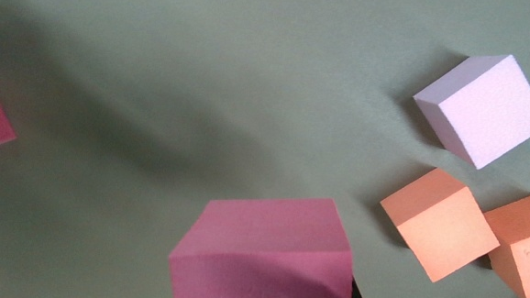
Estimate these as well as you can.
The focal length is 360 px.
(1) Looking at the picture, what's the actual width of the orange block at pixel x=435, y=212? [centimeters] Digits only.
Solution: 6.0
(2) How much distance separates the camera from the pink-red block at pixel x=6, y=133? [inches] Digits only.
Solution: 12.6
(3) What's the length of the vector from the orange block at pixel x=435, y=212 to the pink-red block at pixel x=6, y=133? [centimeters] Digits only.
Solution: 37.7
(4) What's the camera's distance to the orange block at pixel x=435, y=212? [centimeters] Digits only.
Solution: 26.9
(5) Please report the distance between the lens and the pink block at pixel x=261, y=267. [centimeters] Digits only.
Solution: 11.1
